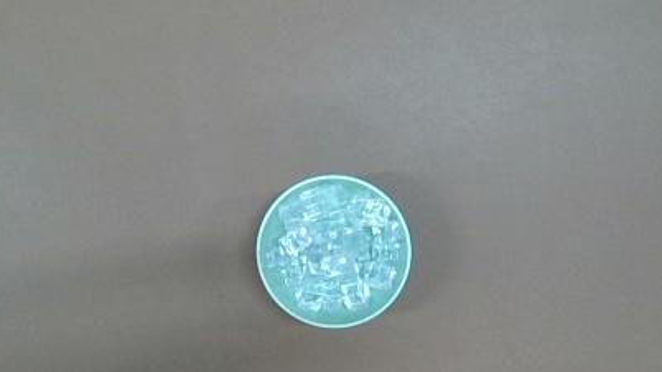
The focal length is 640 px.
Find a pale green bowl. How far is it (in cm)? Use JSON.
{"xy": [269, 249], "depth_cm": 56.2}
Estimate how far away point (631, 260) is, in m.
0.610
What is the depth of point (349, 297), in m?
0.576
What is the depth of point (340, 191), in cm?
56.3
